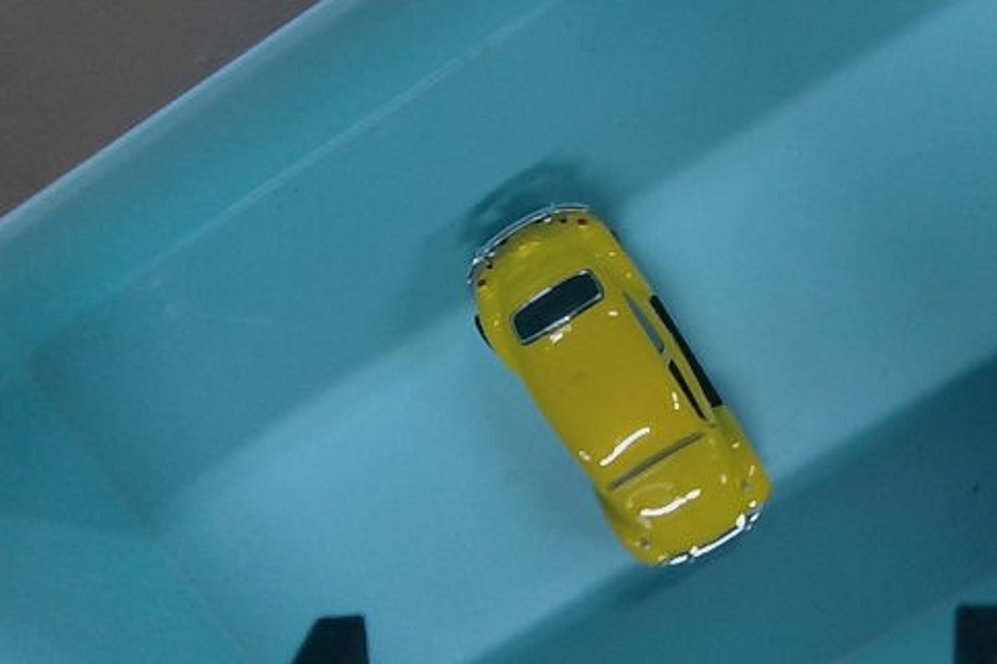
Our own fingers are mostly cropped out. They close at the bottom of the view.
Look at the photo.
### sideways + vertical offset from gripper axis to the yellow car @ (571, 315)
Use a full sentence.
The gripper is lined up with the yellow car once it moves 2 cm to the left and 4 cm up.

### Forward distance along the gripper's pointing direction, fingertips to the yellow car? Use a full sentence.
Ignoring sideways offset, the yellow car is ahead of the fingertips along the gripper's axis by 9 cm.

